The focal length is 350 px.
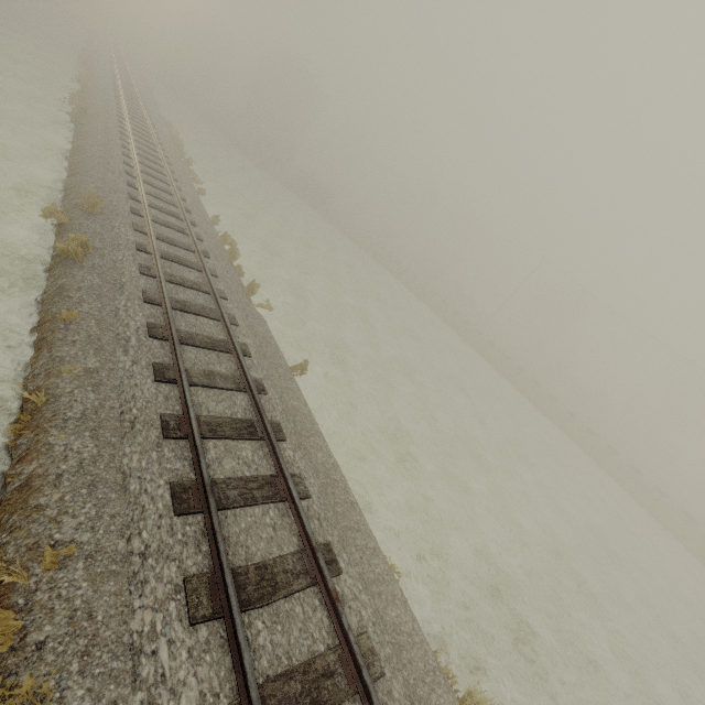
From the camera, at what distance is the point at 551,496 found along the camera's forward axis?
17141 mm

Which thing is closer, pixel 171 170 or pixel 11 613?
pixel 11 613

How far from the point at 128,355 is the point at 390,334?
1808 centimetres

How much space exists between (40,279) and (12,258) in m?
1.51

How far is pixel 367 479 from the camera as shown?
33.9 feet

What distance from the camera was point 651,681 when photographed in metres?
10.1

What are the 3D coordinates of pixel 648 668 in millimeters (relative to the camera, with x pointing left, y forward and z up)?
(-8856, 10555, -9450)

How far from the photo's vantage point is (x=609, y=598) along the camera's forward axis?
12531 mm

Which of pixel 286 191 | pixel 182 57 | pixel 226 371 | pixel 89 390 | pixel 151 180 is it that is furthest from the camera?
pixel 182 57

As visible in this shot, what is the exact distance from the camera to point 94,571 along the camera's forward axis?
165 inches

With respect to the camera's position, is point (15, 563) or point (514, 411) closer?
point (15, 563)

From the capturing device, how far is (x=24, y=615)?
12.2 feet

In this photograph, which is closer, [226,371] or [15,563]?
[15,563]

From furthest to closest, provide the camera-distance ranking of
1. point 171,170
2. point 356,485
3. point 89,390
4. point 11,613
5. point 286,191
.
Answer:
point 286,191
point 171,170
point 356,485
point 89,390
point 11,613

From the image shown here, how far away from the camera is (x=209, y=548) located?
4973 millimetres

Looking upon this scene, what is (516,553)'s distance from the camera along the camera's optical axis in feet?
38.0

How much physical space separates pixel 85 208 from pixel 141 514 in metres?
10.1

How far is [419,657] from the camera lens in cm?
573

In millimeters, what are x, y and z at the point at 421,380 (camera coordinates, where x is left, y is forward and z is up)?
(-3894, 19938, -1589)
